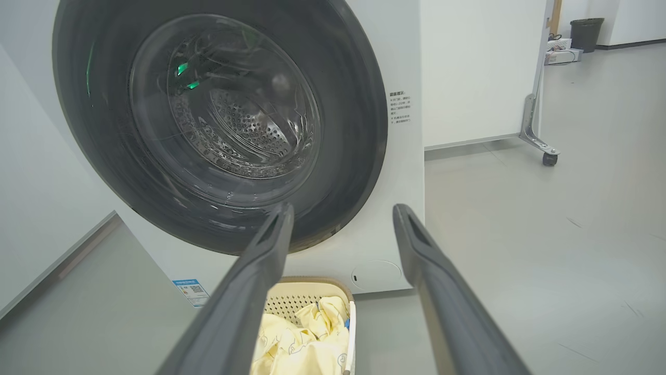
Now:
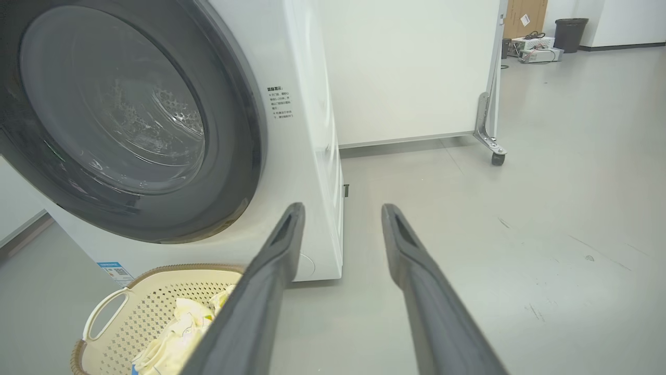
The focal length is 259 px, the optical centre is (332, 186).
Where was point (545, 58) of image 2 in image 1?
[565, 59]
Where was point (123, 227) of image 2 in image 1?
[219, 241]
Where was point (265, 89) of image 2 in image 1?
[388, 95]
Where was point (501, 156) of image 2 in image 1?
[554, 156]
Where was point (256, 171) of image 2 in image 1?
[375, 177]
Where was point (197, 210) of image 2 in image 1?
[301, 220]
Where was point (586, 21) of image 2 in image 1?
[601, 20]
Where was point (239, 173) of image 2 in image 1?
[356, 180]
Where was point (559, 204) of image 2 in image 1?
[623, 201]
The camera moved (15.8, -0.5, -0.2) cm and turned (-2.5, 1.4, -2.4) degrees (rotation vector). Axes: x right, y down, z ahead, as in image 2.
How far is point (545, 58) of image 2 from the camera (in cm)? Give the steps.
Same point in image 1: (565, 59)
Lens distortion: too large to triangulate
Depth ≈ 208.6 cm
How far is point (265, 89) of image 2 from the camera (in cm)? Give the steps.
Same point in image 1: (388, 95)
Lens distortion: small
Without the rotation = (388, 95) rotated by (2.5, -1.4, 2.4) degrees = (386, 85)
Shift in x = 386 − 265 = 121 px
Pixels from centre = 386 − 332 = 54 px
Depth = (focal length × move right − pixels from centre × move ahead) ÷ shift = (259 × 15.8 − 54 × (-0.2)) ÷ 121 = (4092.2 − (-10.8)) ÷ 121 = 4103 ÷ 121 = 33.9 cm
